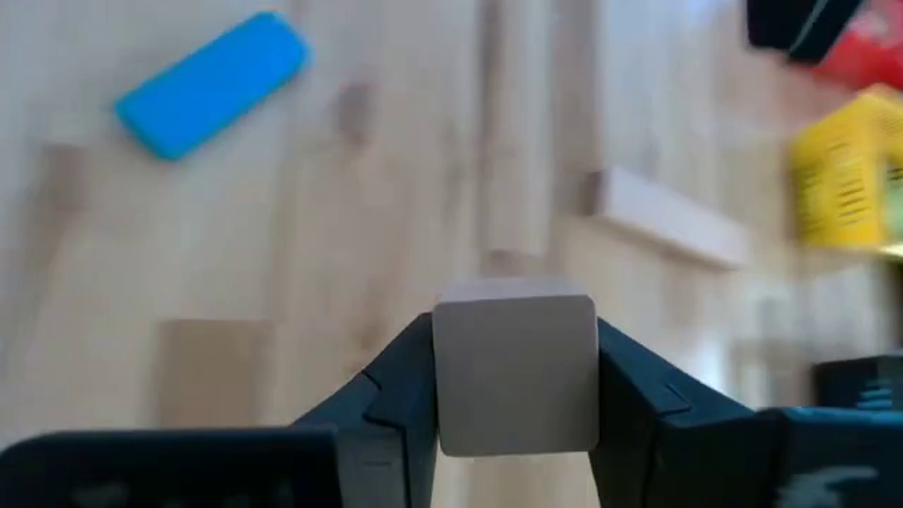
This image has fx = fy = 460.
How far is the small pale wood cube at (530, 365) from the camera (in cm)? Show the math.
Actual size ≈ 2.9 cm
Edge pixels: (436, 369), (598, 363)
Apparent size = sqrt((598 - 436)^2 + (369 - 363)^2) = 162 px
Distance = focal length * actual size / apparent size = 460 * 2.9 / 162 = 8.2 cm
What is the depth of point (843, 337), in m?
0.35
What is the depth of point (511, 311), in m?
0.08
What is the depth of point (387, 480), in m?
0.06
